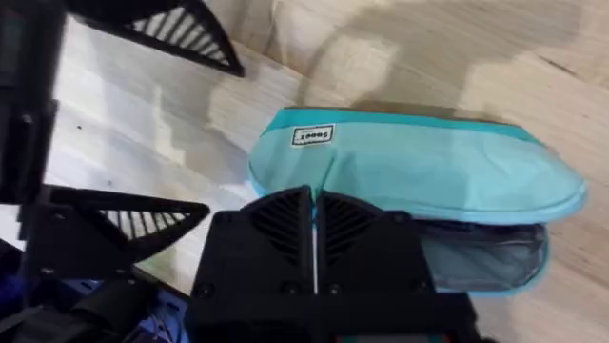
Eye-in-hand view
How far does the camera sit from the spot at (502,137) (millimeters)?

Roughly 243 mm

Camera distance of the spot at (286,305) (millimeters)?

Roughly 101 mm

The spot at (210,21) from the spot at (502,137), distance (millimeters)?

Roughly 208 mm

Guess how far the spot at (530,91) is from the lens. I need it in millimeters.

Roughly 267 mm

